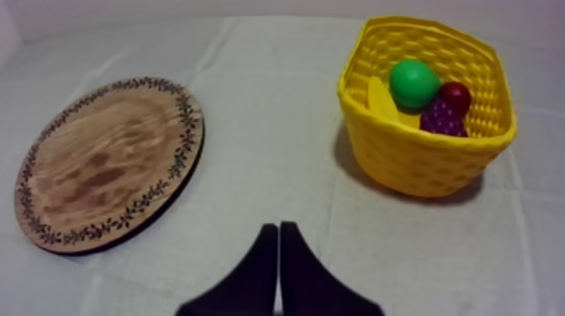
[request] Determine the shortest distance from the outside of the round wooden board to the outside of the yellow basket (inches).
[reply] 6.5
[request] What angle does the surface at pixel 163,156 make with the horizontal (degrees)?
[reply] 8
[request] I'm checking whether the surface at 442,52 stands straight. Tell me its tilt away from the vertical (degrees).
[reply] 10
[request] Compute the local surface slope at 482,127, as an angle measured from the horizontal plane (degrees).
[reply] 72
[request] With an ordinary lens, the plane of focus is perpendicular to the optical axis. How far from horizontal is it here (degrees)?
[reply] 40
